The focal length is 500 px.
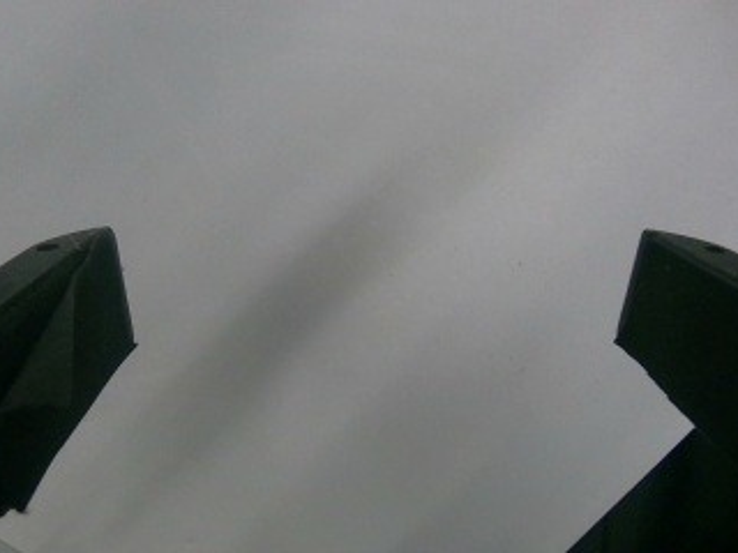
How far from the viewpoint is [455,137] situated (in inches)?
6.50

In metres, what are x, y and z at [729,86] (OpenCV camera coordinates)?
(0.126, -0.067, 0.178)

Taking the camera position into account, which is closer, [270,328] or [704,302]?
[704,302]

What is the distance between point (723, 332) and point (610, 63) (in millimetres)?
126

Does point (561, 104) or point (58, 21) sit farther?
point (561, 104)

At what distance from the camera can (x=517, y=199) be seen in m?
0.172

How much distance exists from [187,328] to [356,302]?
0.056 meters

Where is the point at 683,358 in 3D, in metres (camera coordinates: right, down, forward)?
(0.052, 0.014, 0.084)

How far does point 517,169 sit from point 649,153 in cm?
4.9

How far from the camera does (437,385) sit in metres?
0.179

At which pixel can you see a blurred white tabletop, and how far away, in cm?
[349,173], 16.1 cm

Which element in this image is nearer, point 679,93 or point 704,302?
point 704,302

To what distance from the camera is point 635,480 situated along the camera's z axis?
20.0cm

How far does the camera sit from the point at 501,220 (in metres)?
0.173

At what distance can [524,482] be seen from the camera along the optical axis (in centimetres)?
19.2

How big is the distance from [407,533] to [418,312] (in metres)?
0.085

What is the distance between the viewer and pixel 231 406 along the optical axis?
0.552ft

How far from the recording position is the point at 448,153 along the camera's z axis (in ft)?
0.544
